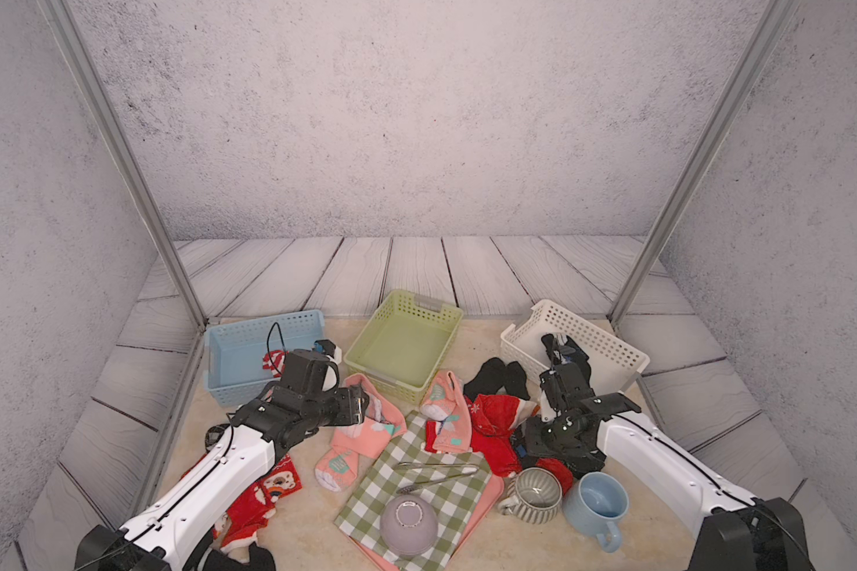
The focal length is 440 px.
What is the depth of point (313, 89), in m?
0.835
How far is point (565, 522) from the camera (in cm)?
86.3
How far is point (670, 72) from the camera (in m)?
0.813
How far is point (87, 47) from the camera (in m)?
0.774
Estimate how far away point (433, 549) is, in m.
0.826
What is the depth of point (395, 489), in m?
0.902
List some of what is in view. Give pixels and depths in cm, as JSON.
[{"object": "left metal frame post", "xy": [90, 75], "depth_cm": 79.0}, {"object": "grey upturned bowl", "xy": [409, 524], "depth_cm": 80.0}, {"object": "pink tray", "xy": [493, 492], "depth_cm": 90.2}, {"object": "metal tongs", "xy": [464, 472], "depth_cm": 92.8}, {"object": "green plastic basket", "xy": [401, 346], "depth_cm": 121.6}, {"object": "green checkered cloth", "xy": [454, 483], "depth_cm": 91.3}]
